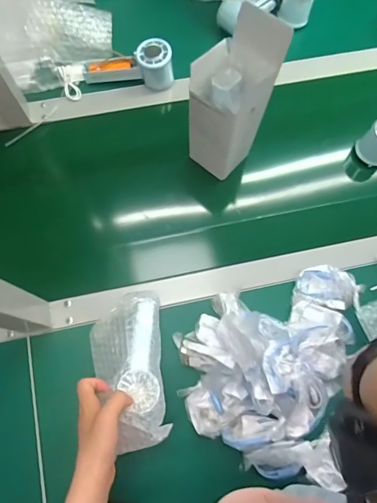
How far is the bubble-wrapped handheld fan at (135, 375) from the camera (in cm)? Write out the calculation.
Endpoints: (123, 296), (139, 450)
Physical span: about 19.4 cm
Apparent span = sqrt((139 - 123)^2 + (450 - 296)^2) = 155 px
Focal length: about 390 px
Depth = focal length * physical span / apparent span = 390 * 19.4 / 155 = 48.8 cm
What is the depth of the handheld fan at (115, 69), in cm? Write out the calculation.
Endpoints: (60, 75), (172, 62)
Physical span: about 18.9 cm
Apparent span = sqrt((172 - 60)^2 + (75 - 62)^2) = 113 px
Depth = focal length * physical span / apparent span = 390 * 18.9 / 113 = 65.2 cm
